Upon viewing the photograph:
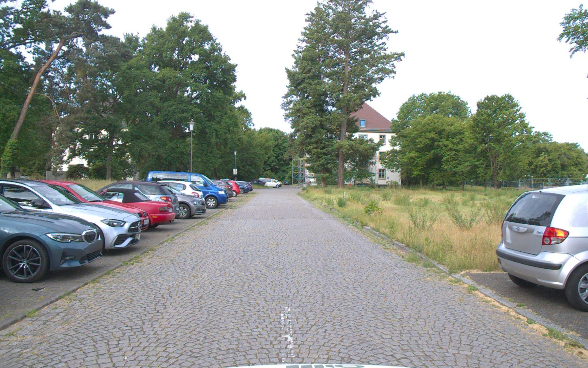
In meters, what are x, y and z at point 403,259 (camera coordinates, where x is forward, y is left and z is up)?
(10.28, -2.18, -1.56)

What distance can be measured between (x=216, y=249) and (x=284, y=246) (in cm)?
156

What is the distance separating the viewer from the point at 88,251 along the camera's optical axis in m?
7.91

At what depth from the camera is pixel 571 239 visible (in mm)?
6059

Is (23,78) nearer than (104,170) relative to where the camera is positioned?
Yes

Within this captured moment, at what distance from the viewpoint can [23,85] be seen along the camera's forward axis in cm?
5327

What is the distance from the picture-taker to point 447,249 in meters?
10.3

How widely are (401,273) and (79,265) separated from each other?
5.26 metres

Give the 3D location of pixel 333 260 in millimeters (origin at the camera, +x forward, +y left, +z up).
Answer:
(9668, -678, -1476)

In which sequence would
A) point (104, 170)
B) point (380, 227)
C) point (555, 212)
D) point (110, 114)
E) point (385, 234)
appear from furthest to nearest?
point (104, 170)
point (110, 114)
point (380, 227)
point (385, 234)
point (555, 212)

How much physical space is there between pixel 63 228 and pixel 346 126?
6419cm

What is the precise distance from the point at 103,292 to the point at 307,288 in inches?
117

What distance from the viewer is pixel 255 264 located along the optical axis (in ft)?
29.5

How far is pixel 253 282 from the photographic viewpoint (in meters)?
7.44

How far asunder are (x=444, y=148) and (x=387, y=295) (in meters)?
66.3

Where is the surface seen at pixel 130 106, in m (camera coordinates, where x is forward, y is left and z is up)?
(65.34, 22.19, 9.32)

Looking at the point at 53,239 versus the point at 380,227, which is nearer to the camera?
the point at 53,239

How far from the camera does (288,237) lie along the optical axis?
13.4m

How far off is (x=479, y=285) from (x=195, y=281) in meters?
4.38

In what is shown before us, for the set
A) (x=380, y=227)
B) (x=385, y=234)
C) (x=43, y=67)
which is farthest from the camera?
(x=43, y=67)

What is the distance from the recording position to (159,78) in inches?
2873

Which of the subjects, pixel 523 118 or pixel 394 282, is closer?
pixel 394 282

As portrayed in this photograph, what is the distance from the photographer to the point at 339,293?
670 cm
